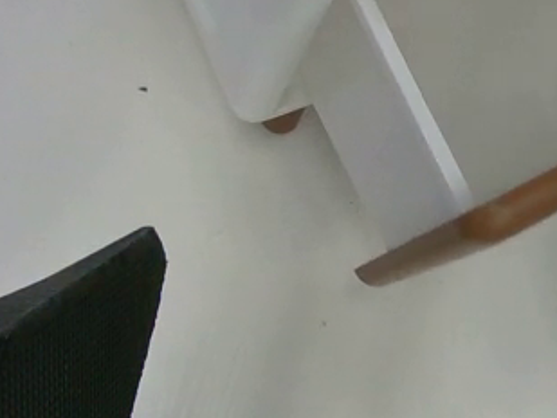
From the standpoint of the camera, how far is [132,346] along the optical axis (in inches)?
5.56

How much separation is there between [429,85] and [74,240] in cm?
26.6

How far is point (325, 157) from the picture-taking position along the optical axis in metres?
0.552

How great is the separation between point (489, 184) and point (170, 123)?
0.777 feet

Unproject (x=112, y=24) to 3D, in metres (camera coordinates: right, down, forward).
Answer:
(-0.124, -0.140, 0.542)

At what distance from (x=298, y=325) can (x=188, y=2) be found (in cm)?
23.9

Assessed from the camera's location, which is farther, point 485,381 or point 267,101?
point 485,381

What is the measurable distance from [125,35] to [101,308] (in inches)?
17.64

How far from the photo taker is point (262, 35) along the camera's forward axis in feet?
1.175

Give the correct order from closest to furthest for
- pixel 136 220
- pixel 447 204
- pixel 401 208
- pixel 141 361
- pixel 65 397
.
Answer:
1. pixel 65 397
2. pixel 141 361
3. pixel 447 204
4. pixel 401 208
5. pixel 136 220

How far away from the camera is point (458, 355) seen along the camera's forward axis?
540mm

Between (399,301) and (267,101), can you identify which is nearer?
(267,101)

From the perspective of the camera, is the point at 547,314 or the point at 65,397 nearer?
the point at 65,397

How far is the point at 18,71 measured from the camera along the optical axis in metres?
0.523

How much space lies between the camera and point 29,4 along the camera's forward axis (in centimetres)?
53.4

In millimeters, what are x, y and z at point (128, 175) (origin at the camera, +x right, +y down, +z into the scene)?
(-105, -25, 523)

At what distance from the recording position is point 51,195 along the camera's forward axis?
51.0cm

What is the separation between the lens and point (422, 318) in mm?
540

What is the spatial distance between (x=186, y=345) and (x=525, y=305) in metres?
0.265

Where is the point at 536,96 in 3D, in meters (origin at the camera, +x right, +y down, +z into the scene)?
(0.187, -0.082, 0.492)

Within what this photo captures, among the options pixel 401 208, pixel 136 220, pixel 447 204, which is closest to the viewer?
pixel 447 204

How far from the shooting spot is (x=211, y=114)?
54.2cm

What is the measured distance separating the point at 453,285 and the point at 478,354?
2.18 inches
